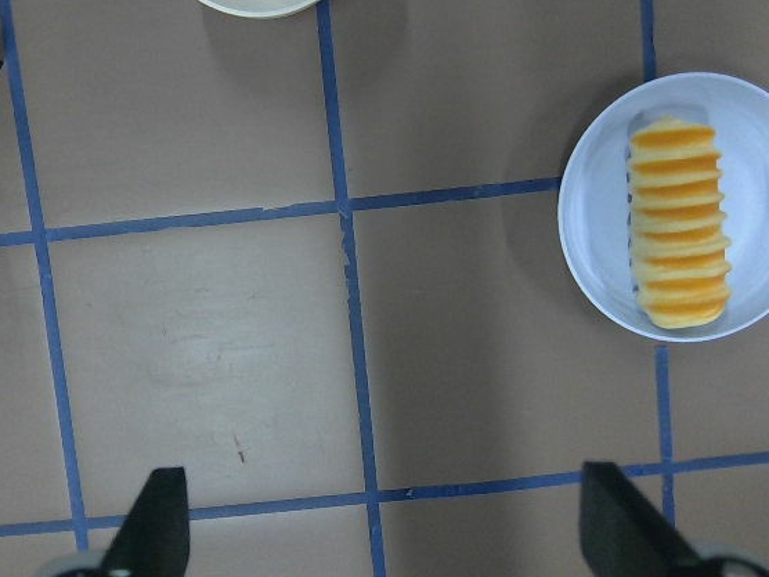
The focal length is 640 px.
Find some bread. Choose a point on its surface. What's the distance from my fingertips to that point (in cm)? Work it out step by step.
Where the fingertips would meet: at (379, 477), depth ≈ 16.0 cm
Bread: at (681, 266), depth ≈ 46.0 cm
Forward = object depth − fingertip depth = 46.0 − 16.0 = 30.0 cm
Right of the fingertips ≈ 23.9 cm
Down from the fingertips ≈ -4.4 cm
Straight-line distance = √(forward² + right² + down²) = √(30.0² + 23.9² + (-4.4)²) = 38.6 cm
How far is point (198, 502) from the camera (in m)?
0.526
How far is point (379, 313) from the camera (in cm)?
50.9
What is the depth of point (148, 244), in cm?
50.4
